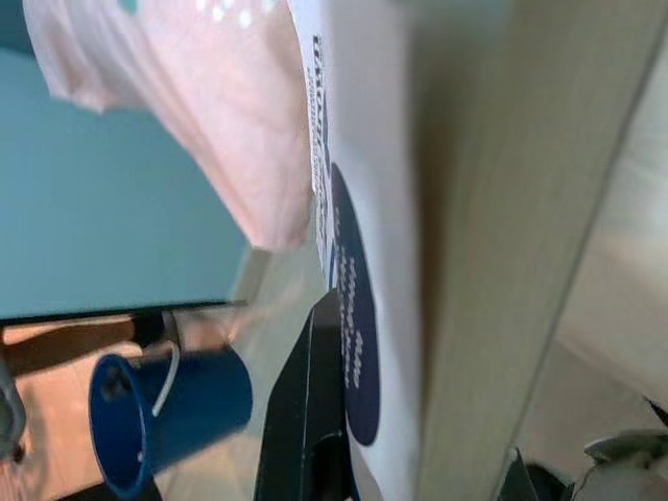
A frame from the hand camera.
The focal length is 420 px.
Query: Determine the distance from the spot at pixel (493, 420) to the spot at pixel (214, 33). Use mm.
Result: Around 224 millimetres.
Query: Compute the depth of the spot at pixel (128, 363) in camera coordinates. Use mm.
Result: Depth: 923 millimetres.
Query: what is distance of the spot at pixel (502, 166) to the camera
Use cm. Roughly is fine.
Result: Roughly 5 centimetres.
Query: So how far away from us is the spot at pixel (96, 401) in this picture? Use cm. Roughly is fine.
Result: The camera is 105 centimetres from the spot at pixel (96, 401).
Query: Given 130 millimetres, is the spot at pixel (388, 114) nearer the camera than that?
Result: Yes.
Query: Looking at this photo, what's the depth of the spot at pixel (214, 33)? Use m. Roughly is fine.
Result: It's about 0.22 metres away.
